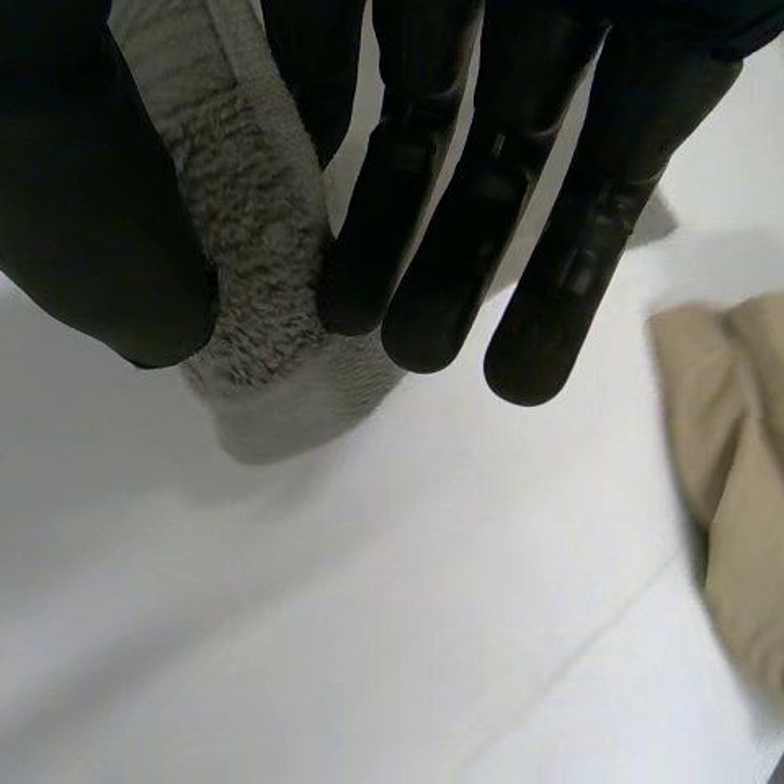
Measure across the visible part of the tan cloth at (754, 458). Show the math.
Physical span ≈ 18.3 cm
Endpoints: (754, 299), (754, 675)
Apparent span = 675 - 299 = 376 px
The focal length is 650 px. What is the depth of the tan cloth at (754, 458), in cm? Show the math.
Distance from the camera = focal length * physical span / apparent span = 650 * 18.3 / 376 = 31.6 cm
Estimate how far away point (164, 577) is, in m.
0.188
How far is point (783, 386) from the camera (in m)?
0.312
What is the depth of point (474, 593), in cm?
24.8
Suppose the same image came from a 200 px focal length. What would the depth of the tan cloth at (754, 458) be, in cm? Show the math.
Distance from the camera = focal length * physical span / apparent span = 200 * 18.3 / 376 = 9.7 cm
